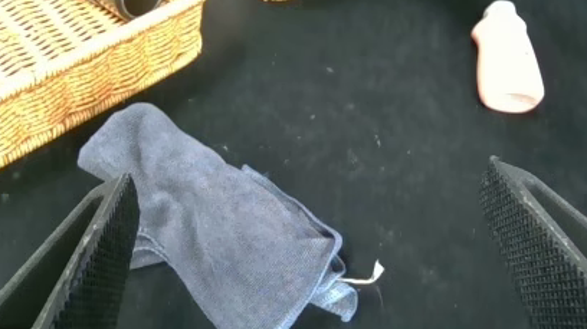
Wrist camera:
The spot at (468, 210) has a depth from the camera of 14.5in.
The distance from the spot at (468, 210) to the spot at (177, 145) is 9.0in.
The spot at (534, 203) lies at a distance from the spot at (223, 65) of about 12.3in.
Measured from the camera, the closer of the spot at (223, 65) and the spot at (177, 145) is the spot at (177, 145).
When the spot at (193, 35) and the spot at (534, 203) are compared by camera distance, the farther is the spot at (193, 35).
By my estimate, the spot at (299, 105) is 15.0in from the camera.
The distance between the lens and the spot at (363, 85) is 16.1in.
distance from the spot at (193, 35) to the spot at (299, 105) is roughly 3.9in
